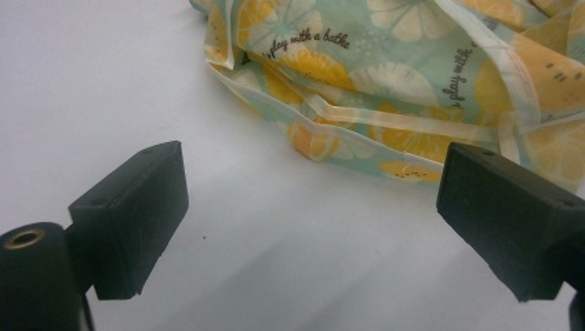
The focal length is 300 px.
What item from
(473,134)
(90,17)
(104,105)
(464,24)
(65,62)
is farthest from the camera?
(90,17)

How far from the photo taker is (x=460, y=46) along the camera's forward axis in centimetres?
11.8

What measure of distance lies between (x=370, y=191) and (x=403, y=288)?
0.151 ft

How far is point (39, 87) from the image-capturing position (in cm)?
18.8

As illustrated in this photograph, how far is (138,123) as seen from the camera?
17.1cm

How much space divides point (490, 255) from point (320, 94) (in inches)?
3.92

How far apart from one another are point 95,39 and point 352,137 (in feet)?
0.674

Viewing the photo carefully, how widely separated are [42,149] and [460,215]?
20.0 cm

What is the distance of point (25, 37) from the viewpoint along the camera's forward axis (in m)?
0.216

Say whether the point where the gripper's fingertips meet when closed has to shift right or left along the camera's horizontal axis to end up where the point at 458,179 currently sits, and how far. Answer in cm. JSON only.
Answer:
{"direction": "right", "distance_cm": 3.9}

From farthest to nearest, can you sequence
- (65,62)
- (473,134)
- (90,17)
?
(90,17) > (65,62) > (473,134)

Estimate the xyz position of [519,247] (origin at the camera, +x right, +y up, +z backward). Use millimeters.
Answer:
(53, -19, -70)

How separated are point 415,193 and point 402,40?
0.233ft

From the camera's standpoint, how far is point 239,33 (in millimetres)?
163

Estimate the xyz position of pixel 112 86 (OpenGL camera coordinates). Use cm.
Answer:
(-11.4, 5.1, -18.9)

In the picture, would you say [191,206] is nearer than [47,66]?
Yes

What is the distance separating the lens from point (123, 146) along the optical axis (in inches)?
6.39

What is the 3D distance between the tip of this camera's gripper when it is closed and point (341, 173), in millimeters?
43

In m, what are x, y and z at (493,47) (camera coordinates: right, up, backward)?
(0.073, 0.043, -0.109)

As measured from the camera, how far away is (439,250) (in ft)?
0.426

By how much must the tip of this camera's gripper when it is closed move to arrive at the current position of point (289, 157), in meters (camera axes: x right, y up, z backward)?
(-0.012, 0.006, -0.046)

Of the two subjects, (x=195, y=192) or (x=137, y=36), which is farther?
(x=137, y=36)

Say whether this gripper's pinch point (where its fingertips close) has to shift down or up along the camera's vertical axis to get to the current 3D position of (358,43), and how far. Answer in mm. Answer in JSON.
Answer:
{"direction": "up", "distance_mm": 57}

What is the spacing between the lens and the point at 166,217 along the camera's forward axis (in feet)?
0.280

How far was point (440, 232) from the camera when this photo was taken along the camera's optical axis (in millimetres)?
135

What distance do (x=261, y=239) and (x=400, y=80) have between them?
0.302 feet
